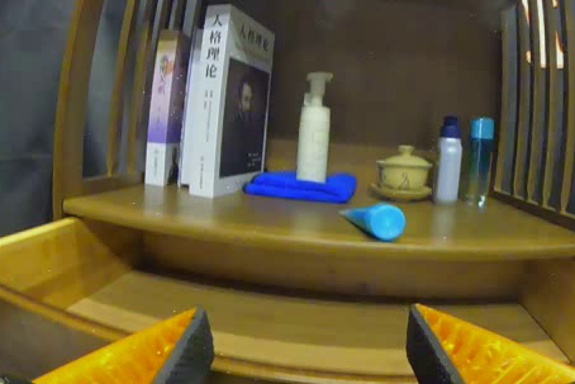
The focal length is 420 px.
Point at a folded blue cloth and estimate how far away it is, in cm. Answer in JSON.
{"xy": [302, 186], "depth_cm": 54.8}
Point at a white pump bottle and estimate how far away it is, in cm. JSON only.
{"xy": [314, 128], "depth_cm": 59.6}
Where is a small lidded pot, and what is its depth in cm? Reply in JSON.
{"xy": [404, 172], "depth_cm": 56.2}
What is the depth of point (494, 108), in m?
0.68
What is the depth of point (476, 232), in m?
0.39
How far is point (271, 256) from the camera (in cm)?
47.2
